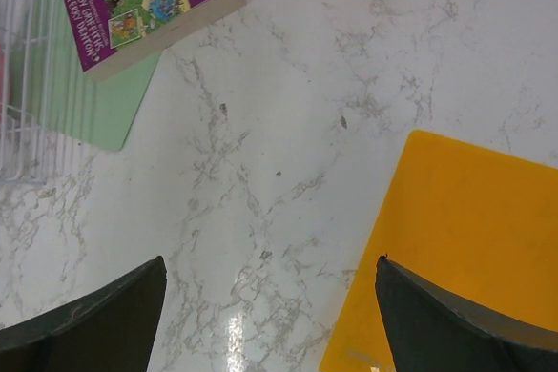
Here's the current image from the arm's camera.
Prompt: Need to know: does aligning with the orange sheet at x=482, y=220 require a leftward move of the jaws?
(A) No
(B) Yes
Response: A

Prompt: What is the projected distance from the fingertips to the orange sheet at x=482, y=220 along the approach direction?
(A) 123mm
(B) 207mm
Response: A

